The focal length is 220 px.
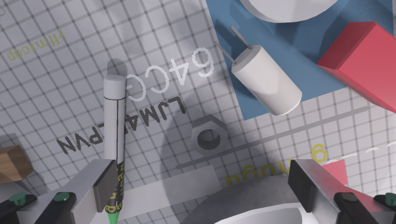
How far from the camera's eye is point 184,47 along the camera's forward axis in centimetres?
14.7

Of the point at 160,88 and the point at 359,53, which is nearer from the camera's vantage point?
the point at 359,53

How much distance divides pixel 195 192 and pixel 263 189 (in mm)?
84

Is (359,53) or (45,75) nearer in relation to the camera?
(359,53)

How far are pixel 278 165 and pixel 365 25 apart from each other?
111 mm

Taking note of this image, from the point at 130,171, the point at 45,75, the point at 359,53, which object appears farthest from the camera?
the point at 130,171

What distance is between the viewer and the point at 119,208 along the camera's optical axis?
18.3 cm

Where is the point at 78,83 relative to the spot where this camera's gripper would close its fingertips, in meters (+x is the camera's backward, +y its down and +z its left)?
(-0.049, -0.050, 0.088)

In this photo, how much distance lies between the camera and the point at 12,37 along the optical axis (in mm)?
145

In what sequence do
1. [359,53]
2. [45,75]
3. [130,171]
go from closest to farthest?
[359,53] < [45,75] < [130,171]

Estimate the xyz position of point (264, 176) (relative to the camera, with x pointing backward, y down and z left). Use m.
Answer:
(-0.145, 0.043, -0.044)

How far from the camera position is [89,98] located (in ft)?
0.524

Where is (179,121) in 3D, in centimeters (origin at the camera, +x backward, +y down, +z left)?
(-16.6, 0.7, 1.4)

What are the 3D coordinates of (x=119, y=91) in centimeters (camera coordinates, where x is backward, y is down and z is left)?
(-14.6, -1.3, 5.2)

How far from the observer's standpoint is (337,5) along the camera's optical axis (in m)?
0.137

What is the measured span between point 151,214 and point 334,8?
8.41 inches

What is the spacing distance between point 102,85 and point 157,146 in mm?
62

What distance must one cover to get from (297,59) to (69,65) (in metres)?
0.157

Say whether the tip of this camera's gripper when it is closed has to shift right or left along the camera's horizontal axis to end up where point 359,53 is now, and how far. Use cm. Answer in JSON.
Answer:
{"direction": "right", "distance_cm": 8.9}

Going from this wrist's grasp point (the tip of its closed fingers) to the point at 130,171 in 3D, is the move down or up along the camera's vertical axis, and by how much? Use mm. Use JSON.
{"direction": "down", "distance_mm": 21}

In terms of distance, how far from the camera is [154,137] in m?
0.171

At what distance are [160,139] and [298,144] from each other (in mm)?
108

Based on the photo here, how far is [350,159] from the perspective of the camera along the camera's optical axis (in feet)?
0.582

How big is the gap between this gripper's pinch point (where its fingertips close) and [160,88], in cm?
7.4

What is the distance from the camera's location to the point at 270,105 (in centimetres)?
13.8

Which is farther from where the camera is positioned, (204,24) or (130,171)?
(130,171)

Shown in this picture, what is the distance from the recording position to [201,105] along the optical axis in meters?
0.161
